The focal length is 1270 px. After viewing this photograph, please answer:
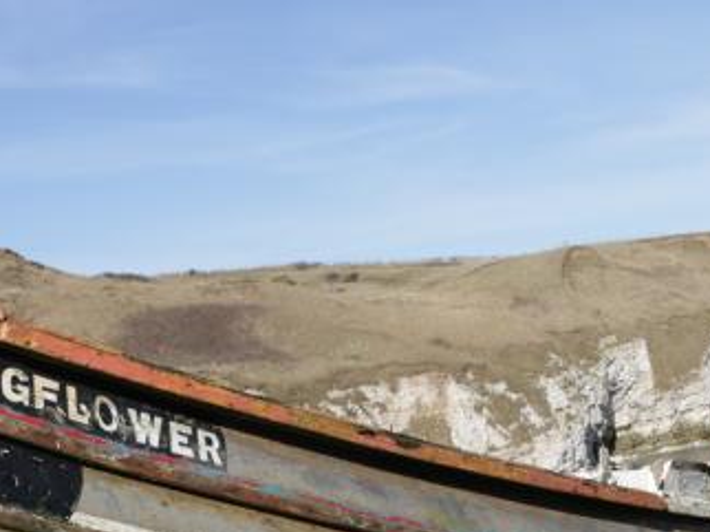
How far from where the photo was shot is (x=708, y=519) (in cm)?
985

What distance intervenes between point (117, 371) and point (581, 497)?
3.37 m

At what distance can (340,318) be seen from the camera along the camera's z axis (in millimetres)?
42289

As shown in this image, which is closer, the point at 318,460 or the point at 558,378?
the point at 318,460

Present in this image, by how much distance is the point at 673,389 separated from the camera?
158 ft

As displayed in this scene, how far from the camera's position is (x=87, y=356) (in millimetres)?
6394

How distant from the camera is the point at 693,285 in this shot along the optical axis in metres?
62.8

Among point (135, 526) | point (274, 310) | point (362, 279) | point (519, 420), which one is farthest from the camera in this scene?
point (362, 279)

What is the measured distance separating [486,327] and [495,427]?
9717 millimetres

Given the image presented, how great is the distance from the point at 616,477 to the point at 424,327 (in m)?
30.1

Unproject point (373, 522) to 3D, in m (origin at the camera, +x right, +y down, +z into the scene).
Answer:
(0.10, 1.44, 7.02)

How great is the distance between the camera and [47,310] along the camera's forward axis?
1524 inches

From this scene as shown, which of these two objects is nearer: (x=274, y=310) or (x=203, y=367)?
(x=203, y=367)

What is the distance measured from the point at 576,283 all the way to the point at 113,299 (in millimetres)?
23699

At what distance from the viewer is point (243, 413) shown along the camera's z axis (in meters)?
6.72

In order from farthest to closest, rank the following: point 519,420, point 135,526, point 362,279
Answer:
point 362,279
point 519,420
point 135,526

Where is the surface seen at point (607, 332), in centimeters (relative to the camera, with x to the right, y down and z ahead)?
(922, 242, 4604)

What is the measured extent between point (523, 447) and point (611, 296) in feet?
74.8

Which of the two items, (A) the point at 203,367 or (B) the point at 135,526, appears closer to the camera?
(B) the point at 135,526

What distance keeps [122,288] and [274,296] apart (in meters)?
5.64

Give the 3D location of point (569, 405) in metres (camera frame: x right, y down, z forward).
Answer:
(6.37, 4.11, 37.15)

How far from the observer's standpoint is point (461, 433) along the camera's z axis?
110 feet

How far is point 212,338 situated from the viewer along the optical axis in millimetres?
39186
